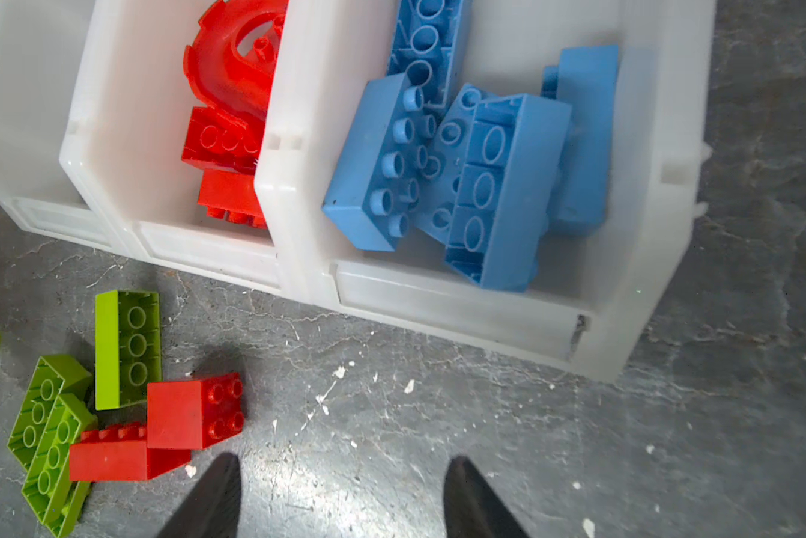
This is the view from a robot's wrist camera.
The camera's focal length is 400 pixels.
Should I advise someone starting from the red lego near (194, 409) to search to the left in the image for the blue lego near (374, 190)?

No

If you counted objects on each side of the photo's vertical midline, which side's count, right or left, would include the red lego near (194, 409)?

Left

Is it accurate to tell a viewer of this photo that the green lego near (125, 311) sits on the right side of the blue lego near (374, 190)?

No

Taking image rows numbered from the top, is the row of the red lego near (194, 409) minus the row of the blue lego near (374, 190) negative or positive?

Positive

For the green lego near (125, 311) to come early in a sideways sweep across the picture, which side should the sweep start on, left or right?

Left

